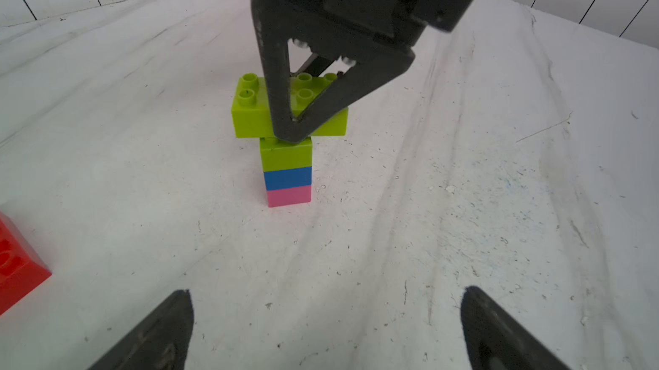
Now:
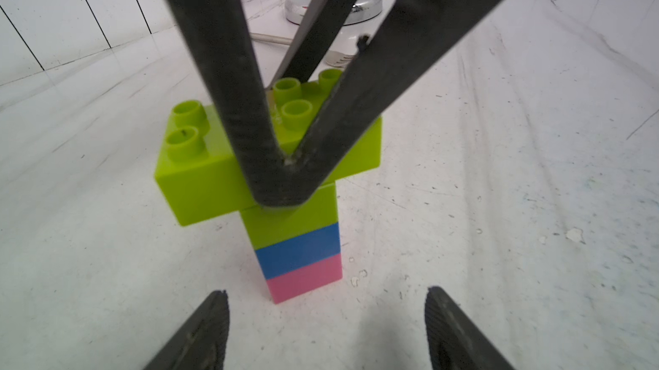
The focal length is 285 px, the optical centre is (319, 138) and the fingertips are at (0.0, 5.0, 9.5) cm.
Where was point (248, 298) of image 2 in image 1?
[252, 200]
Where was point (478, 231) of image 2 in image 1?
[396, 177]
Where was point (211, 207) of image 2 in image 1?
[251, 130]
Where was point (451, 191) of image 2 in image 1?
[389, 153]
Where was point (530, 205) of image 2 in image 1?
[434, 169]
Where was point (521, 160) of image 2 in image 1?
[441, 142]
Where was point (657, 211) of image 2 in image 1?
[505, 185]
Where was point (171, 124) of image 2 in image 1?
[240, 86]
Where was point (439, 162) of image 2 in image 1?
[388, 134]
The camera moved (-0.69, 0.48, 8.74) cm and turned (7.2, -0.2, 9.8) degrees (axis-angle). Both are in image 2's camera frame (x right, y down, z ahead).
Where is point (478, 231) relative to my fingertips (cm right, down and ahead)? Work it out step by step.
In image 1: (396, 177)
Lens distortion: small
Corrected for the turn = (396, 177) rotated by (-7.2, 0.2, -9.8) degrees = (408, 200)
Shift in x = 408 - 478 = -70 px
Pixels from centre = 408 - 319 = 89 px
Depth = (focal length * move right - pixels from centre * move ahead) / shift = (285 * (-0.69) - 89 * 8.74) / (-70) = (-196.65 - 777.86) / (-70) = -974.51 / (-70) = 13.9 cm
Right of the camera: about 7.7 cm
Down from the camera: about 4.3 cm
From the fingertips = (right, down, depth) - fingertips = (7.7, 4.3, 13.9) - (0.0, 5.0, 9.5) = (7.7, -0.7, 4.4) cm
Would the fingertips close on that exact spot? no
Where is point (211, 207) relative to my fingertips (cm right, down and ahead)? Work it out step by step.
In image 1: (251, 130)
Lens distortion: small
Corrected for the turn = (251, 130) rotated by (-7.2, 0.2, -9.8) degrees = (254, 177)
Shift in x = 254 - 211 = 43 px
Pixels from centre = 254 - 319 = -65 px
Depth = (focal length * move right - pixels from centre * move ahead) / shift = (285 * (-0.69) - (-65) * 8.74) / 43 = (-196.65 - (-568.1)) / 43 = 371.45 / 43 = 8.6 cm
Right of the camera = (x - centre x) * depth / focal length = (211 - 319) * 8.6 / 285 = -3.3 cm
Down from the camera = (y - centre y) * depth / focal length = (207 - 138) * 8.6 / 285 = 2.1 cm
From the fingertips = (right, down, depth) - fingertips = (-3.3, 2.1, 8.6) - (0.0, 5.0, 9.5) = (-3.3, -2.9, -0.9) cm
Would the fingertips close on that exact spot? no
